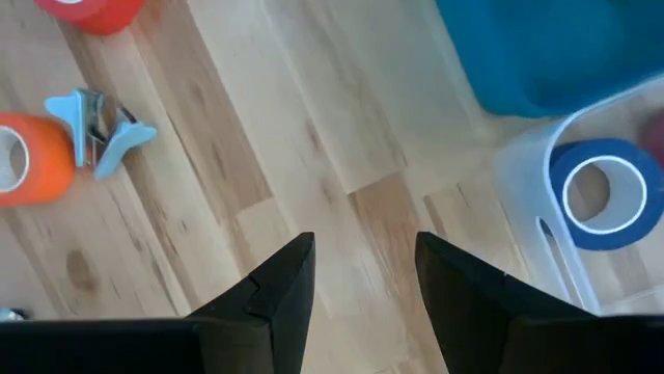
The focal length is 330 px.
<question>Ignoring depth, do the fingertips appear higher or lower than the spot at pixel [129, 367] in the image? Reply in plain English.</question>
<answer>The fingertips are higher in the image.</answer>
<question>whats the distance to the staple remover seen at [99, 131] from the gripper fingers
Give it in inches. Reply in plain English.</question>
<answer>Measured at the fingertips, my distance to the staple remover seen at [99, 131] is 8.3 inches.</answer>
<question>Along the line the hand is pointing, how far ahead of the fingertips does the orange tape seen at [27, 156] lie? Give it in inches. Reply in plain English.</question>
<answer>For the fingertips to be even with the orange tape seen at [27, 156], the arm must advance 4.2 inches.</answer>
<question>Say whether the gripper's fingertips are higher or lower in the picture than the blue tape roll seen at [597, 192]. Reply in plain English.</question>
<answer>In the picture, the gripper's fingertips appear lower than the blue tape roll seen at [597, 192].</answer>
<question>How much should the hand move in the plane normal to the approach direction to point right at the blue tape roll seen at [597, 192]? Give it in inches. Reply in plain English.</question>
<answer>To center the blue tape roll seen at [597, 192] on the tool axis, the gripper moves 6.0 inches right and 0.8 inches down.</answer>
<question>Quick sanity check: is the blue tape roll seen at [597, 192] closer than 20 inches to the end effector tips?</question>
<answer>Yes.</answer>
